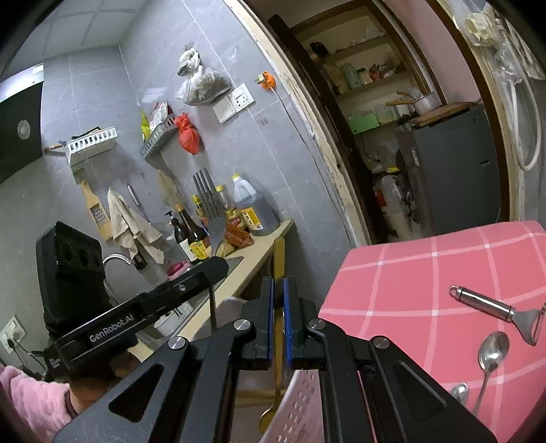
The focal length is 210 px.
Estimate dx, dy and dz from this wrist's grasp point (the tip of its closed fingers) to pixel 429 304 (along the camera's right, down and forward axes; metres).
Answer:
(0.215, 0.068, 0.091)

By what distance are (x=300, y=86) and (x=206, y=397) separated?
763 mm

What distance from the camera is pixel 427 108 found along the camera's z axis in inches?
33.32

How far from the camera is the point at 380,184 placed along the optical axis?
146.0 cm

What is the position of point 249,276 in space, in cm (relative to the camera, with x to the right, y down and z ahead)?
(-6.9, 12.9, 57.6)

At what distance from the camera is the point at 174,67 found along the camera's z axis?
0.67 meters

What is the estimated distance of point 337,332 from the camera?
0.07 meters

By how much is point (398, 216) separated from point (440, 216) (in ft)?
1.97

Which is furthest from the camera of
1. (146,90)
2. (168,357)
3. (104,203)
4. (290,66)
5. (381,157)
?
(381,157)

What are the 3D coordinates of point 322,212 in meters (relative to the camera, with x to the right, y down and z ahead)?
(0.180, -0.064, 0.759)

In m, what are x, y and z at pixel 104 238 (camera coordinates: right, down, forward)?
(-0.704, 0.035, 0.662)

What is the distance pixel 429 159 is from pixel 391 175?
763 mm

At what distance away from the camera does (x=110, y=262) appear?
661 millimetres

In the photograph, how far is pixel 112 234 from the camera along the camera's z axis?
0.69 meters

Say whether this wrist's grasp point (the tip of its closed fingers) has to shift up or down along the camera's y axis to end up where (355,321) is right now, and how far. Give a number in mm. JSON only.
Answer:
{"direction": "down", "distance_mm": 101}

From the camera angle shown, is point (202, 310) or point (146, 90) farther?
point (146, 90)

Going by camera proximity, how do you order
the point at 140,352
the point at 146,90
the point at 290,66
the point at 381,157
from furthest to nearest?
the point at 381,157, the point at 146,90, the point at 290,66, the point at 140,352

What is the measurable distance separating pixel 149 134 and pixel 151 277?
2.177 ft

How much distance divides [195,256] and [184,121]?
0.59 m

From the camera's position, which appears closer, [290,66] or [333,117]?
[290,66]

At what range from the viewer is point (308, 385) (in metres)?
0.12

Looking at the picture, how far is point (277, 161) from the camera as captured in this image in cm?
73.1

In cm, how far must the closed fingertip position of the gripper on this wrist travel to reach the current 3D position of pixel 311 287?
89.3

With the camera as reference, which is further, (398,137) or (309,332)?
(398,137)

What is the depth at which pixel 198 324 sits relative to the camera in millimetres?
450

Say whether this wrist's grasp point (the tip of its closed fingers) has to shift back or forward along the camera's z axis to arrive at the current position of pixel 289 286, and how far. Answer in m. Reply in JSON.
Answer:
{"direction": "back", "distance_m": 0.022}

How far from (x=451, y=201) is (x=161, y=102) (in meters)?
1.54
